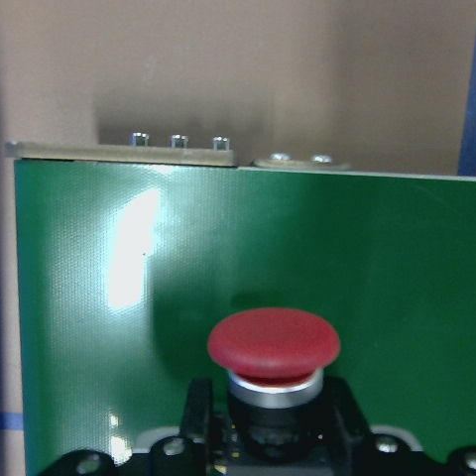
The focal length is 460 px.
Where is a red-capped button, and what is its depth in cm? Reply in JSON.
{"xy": [274, 346], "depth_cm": 13.7}
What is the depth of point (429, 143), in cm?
22.3
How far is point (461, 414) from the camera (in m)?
0.17
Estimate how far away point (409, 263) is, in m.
0.16
